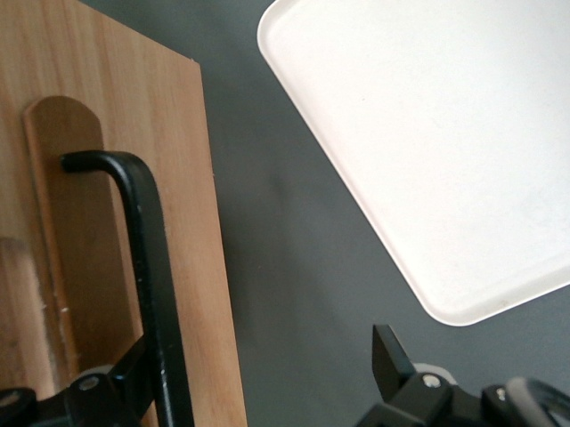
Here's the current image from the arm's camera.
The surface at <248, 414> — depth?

Approximately 46.0 centimetres.

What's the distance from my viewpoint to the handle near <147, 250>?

Approximately 11.7 centimetres.

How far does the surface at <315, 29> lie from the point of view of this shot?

Approximately 35.7 centimetres.

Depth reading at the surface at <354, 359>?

Approximately 39.8 centimetres.

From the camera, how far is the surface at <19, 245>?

Approximately 11.6 centimetres.

